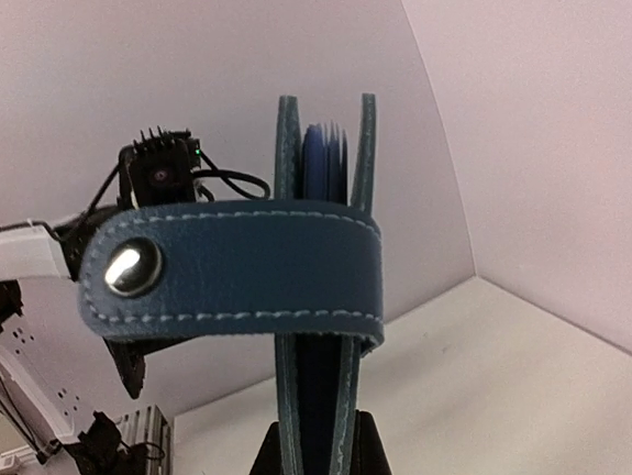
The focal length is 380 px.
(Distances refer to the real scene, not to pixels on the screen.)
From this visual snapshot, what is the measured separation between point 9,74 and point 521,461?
3.164 feet

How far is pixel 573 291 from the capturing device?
528 mm

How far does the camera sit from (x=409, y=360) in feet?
2.042

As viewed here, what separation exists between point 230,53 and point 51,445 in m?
0.882

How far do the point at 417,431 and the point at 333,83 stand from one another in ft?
1.921

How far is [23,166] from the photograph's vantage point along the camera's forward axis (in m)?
0.509

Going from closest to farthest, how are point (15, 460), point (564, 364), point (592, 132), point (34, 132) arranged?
point (592, 132)
point (564, 364)
point (34, 132)
point (15, 460)

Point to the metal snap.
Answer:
[132, 266]

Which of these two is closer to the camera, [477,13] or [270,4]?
[477,13]

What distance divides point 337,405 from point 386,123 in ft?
2.235

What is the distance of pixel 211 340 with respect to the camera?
0.680 m

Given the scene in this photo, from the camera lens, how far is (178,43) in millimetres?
549

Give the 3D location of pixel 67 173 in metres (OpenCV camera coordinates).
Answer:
(-0.418, -0.111, 0.538)

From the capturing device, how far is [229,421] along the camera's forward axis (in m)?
0.613

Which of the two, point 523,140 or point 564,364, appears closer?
point 564,364

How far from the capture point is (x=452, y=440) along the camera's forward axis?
431 mm

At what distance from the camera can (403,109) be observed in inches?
27.30

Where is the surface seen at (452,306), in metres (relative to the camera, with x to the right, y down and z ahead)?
(0.275, 0.137, 0.720)
